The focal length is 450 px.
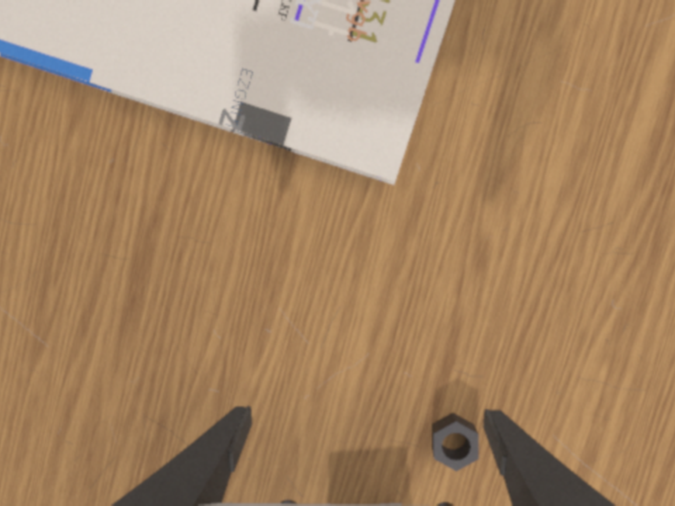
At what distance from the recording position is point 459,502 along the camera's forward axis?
203 mm

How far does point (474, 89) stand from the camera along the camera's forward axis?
191 millimetres

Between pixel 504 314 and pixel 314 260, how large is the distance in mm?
88

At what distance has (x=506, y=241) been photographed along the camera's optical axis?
19.4cm

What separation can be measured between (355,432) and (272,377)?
0.150ft

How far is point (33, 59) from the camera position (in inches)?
7.68

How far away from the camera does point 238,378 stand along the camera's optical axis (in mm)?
211

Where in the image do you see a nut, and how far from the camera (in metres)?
[459,453], 0.197 metres

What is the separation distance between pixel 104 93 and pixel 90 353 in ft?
0.392

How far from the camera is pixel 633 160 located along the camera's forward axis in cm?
18.6

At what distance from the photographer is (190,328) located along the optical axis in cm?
21.2

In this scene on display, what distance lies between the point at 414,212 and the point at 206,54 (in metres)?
0.109

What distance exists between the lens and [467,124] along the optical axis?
19.3 centimetres

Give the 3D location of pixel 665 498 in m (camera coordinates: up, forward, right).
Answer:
(-0.110, 0.193, 0.147)

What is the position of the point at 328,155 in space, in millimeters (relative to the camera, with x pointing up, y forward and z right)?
(40, 184, -3)
